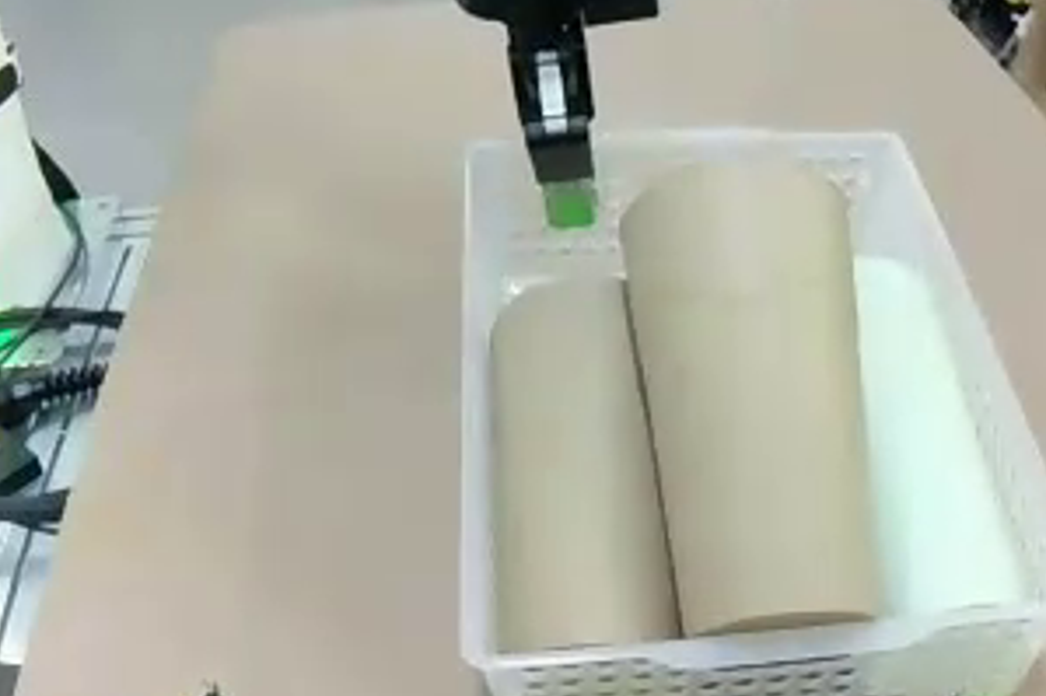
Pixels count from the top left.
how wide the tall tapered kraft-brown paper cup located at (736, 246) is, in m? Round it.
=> That'd be about 0.07 m.
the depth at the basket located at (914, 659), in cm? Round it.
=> Roughly 41 cm from the viewpoint.
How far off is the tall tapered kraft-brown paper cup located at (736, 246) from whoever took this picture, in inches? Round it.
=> It's 17 in away.
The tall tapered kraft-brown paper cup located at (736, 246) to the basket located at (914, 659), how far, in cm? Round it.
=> Close to 15 cm.
